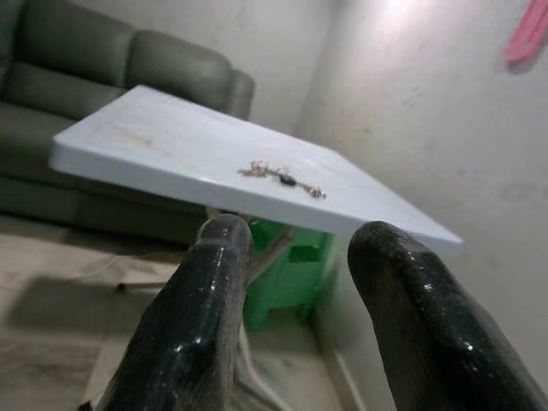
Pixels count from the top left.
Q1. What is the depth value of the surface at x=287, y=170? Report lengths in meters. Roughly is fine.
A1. That's 0.77 m.

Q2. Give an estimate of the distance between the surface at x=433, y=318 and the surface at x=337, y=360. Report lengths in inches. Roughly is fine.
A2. Just about 51 in.

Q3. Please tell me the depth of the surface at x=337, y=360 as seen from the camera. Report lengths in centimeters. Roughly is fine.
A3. About 122 cm from the camera.

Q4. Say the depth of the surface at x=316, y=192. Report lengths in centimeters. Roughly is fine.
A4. Estimated at 69 cm.

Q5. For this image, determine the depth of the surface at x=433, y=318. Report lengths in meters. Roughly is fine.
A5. Maybe 0.06 m.

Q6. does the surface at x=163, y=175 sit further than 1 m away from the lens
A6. nope

